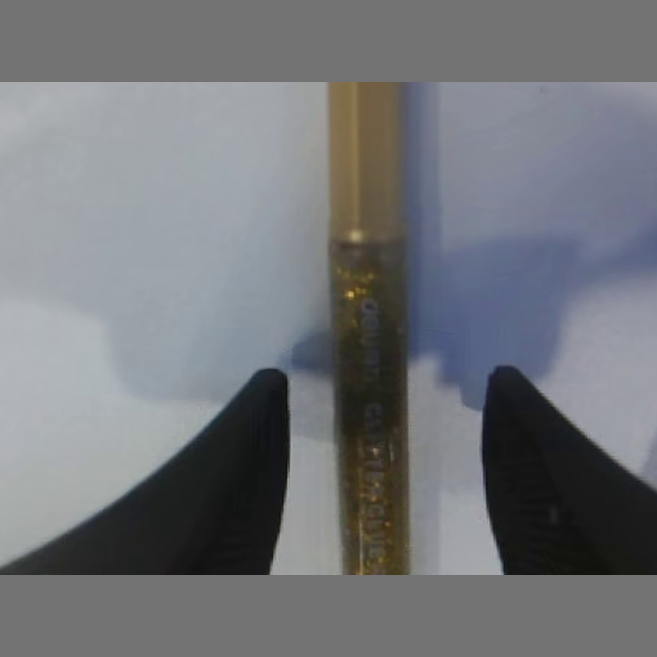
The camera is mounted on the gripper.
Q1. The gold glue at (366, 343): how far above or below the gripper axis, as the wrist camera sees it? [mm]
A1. up 14 millimeters

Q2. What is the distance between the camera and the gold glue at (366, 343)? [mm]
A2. 117 millimeters

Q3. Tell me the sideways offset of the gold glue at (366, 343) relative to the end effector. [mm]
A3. left 4 millimeters

